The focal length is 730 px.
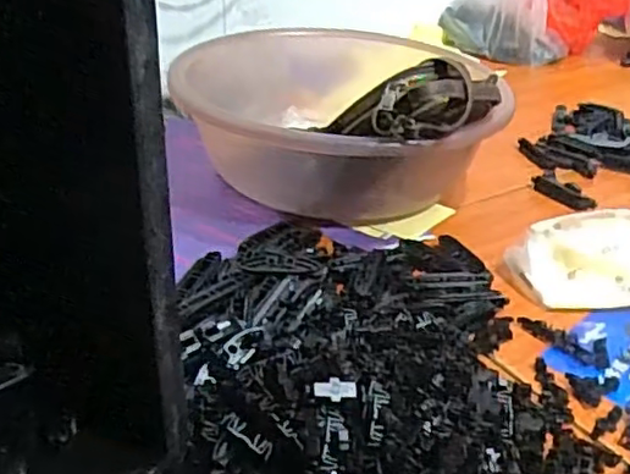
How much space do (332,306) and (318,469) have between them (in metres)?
0.15

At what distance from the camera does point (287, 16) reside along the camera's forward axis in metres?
1.72

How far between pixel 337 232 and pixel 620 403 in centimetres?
31.8

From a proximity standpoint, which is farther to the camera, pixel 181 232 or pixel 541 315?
pixel 181 232

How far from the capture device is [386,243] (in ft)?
2.32

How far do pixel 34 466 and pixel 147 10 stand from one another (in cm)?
27.9

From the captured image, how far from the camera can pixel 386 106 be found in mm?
648

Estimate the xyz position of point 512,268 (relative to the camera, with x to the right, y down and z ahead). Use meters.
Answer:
(0.182, 0.029, 0.669)

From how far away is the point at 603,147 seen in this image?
0.92 meters

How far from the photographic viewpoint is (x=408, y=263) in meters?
0.67

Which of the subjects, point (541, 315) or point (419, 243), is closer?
point (541, 315)

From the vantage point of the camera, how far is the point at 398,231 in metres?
0.73

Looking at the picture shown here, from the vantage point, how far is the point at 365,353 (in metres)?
0.48

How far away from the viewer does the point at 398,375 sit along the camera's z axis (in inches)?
18.34

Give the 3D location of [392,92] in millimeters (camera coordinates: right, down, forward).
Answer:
(70, -130, 653)

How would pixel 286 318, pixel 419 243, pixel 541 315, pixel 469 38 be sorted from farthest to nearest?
pixel 469 38 → pixel 419 243 → pixel 541 315 → pixel 286 318

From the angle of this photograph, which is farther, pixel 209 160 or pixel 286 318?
pixel 209 160

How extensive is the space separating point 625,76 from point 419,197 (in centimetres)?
63.9

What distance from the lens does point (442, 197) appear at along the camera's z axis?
0.80 metres

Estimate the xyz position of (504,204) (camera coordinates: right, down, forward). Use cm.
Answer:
(21.2, -3.6, 80.5)

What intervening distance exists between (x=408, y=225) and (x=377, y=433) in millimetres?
347

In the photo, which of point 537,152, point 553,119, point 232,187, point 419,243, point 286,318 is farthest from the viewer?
point 553,119

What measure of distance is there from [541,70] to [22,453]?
997 mm
